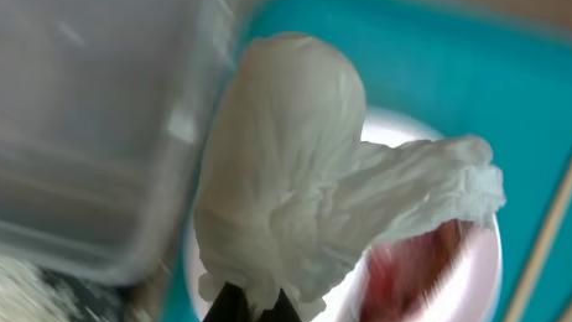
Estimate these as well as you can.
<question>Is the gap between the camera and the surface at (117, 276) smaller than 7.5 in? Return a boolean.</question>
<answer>False</answer>
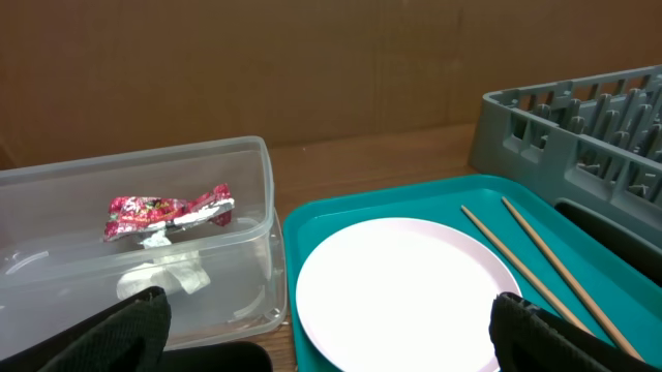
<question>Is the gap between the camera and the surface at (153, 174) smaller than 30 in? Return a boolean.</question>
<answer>True</answer>
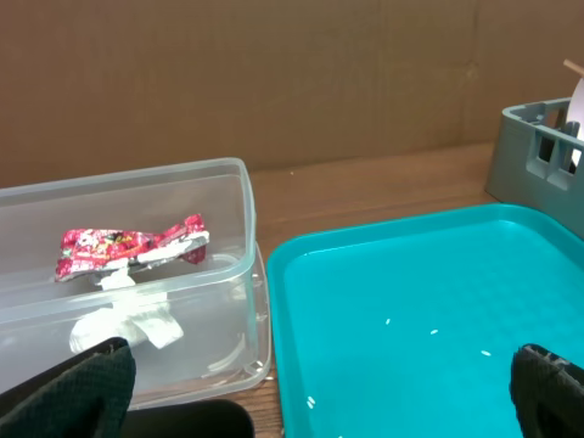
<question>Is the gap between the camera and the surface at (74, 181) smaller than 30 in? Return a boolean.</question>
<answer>True</answer>
